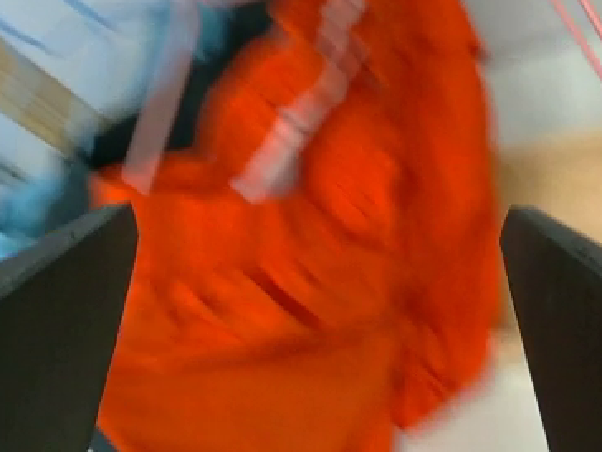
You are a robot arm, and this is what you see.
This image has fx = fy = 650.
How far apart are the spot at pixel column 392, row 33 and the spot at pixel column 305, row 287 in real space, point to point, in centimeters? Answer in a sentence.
Between the spot at pixel column 392, row 33 and the spot at pixel column 305, row 287, the distance is 20.0 centimetres.
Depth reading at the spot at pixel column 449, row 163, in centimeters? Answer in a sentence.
In camera coordinates, the spot at pixel column 449, row 163 has a depth of 50.5 centimetres.
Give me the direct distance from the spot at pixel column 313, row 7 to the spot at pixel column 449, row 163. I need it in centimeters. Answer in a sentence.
As the crow flies, the spot at pixel column 313, row 7 to the spot at pixel column 449, row 163 is 16.6 centimetres.
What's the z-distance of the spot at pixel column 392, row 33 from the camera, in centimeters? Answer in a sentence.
The range from the camera to the spot at pixel column 392, row 33 is 46.8 centimetres.
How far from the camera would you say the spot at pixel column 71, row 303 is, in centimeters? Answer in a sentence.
The range from the camera to the spot at pixel column 71, row 303 is 11.3 centimetres.
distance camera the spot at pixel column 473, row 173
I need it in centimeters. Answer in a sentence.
The image puts the spot at pixel column 473, row 173 at a depth of 51.6 centimetres.
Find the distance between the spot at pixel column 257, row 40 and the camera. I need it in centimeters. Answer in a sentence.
Measured from the camera, the spot at pixel column 257, row 40 is 43.1 centimetres away.
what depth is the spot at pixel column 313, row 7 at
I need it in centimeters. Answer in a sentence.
The estimated depth of the spot at pixel column 313, row 7 from the camera is 42.8 centimetres.
